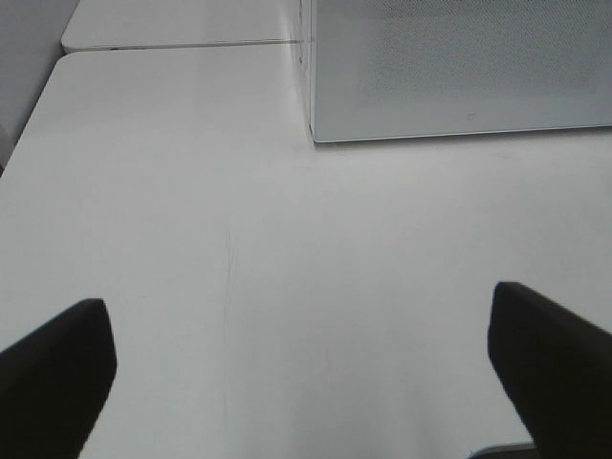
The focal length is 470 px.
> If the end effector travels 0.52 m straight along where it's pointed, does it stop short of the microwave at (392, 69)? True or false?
False
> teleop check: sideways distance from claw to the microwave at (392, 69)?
Just about 9.3 cm right.
